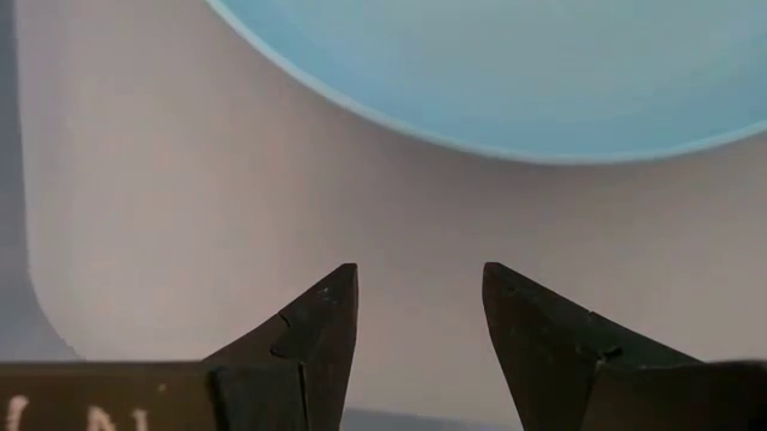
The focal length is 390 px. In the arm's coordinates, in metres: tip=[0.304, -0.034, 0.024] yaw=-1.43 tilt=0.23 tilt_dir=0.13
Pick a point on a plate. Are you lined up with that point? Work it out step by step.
Plate: at (544, 82)
Going straight down, the gripper lands at: (415, 263)
Gap right in the picture ≈ 0.042 m
Gap up in the picture ≈ 0.062 m
Picture right, in the arm's axes = (cos(yaw), sin(yaw)) = (cos(-1.43), sin(-1.43)) = (0.140, -0.990)
Picture up, in the arm's axes = (-sin(yaw), cos(yaw)) = (0.990, 0.140)
Move = gap right * picture right + gap up * picture up = 0.042 * (0.140, -0.990) + 0.062 * (0.990, 0.140) = (0.067, -0.033) m
Goal = tip + move = (0.304, -0.034) + (0.067, -0.033) = (0.371, -0.067) m
Distance to move = sqrt(0.067^2 + (-0.033)^2) = 0.075 m
Lined up (within 0.02 m)? 0.075 >= 0.02, so no
